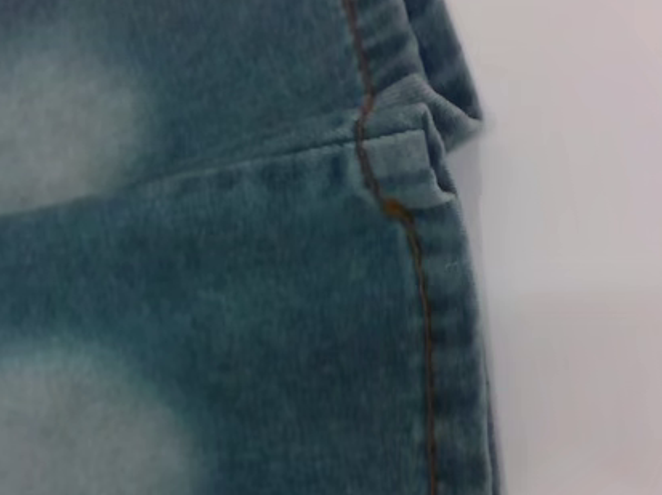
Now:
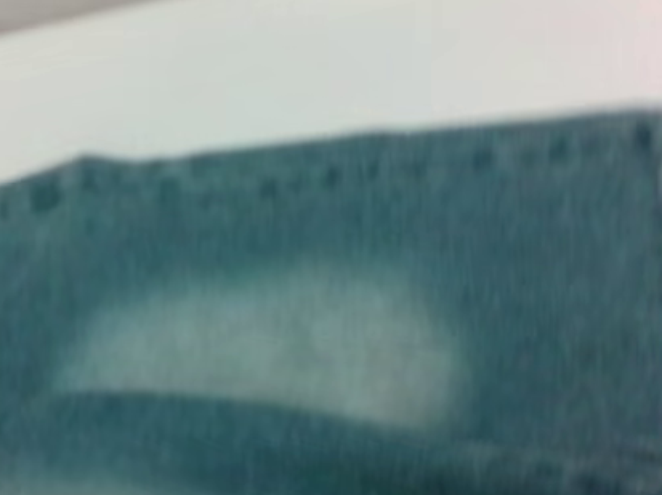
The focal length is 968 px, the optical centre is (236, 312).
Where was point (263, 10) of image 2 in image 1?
out of view
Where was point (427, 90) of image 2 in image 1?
out of view
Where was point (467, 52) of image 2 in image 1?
out of view
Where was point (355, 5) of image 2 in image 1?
out of view
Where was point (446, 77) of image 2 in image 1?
out of view
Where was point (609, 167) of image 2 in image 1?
out of view
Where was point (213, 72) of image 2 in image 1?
out of view
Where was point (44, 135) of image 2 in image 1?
out of view
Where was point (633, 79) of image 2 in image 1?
out of view
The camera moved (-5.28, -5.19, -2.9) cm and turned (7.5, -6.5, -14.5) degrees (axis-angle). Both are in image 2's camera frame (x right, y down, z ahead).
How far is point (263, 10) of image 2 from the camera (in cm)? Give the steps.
Same point in image 1: out of view, so can't triangulate
Estimated depth ≈ 48.0 cm
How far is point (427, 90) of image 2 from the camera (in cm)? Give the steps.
Same point in image 1: out of view, so can't triangulate
Estimated depth ≈ 40.7 cm
